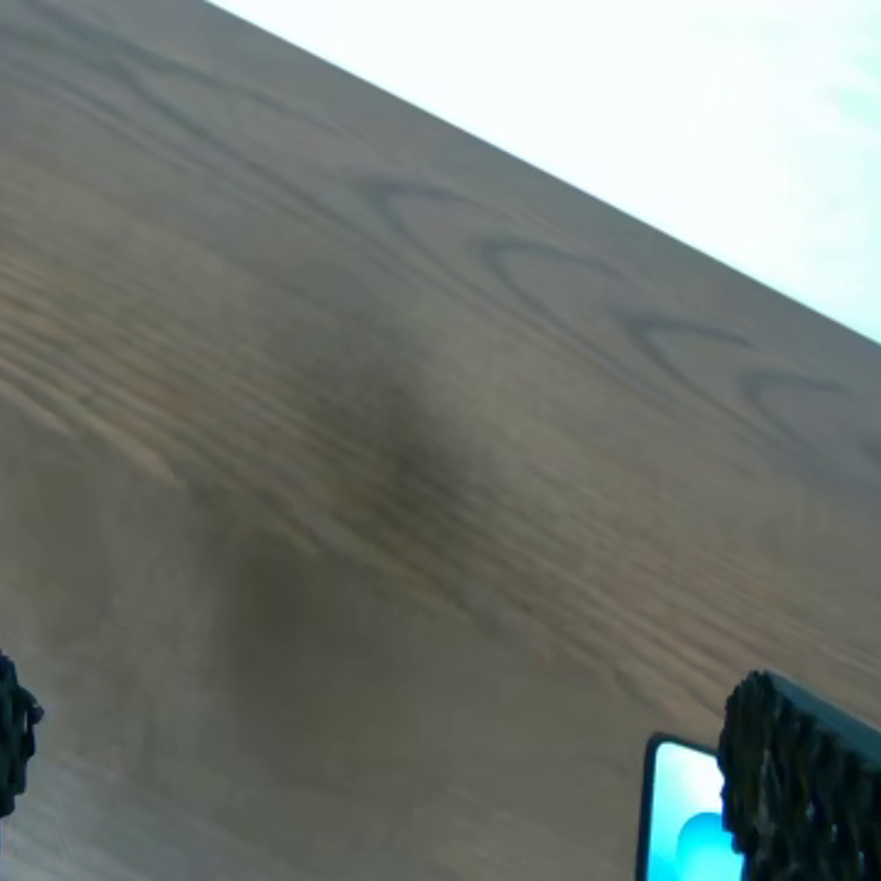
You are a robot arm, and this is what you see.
To center the phone at (688, 845) on the tool axis, the gripper moves 15.2 centimeters to the right and 27.1 centimeters down.
Only counting the approach direction, the phone at (688, 845) is forward of the fingertip plane by 18.6 centimeters.
